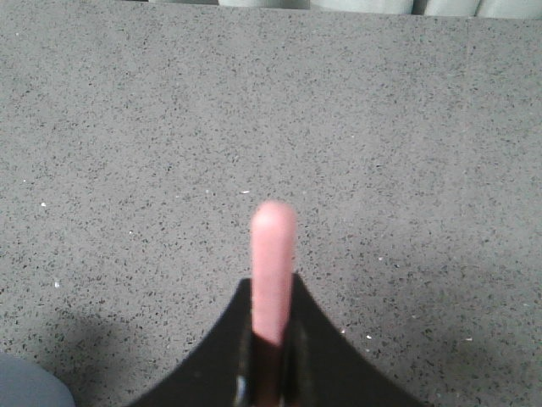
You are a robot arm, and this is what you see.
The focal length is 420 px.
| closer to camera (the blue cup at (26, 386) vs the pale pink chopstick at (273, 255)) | pale pink chopstick |
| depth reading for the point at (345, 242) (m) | 0.290 |
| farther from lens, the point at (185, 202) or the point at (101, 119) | point at (101, 119) |
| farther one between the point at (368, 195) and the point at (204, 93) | point at (204, 93) |
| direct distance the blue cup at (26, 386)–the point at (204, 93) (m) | 0.253 |
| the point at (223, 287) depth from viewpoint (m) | 0.285 |
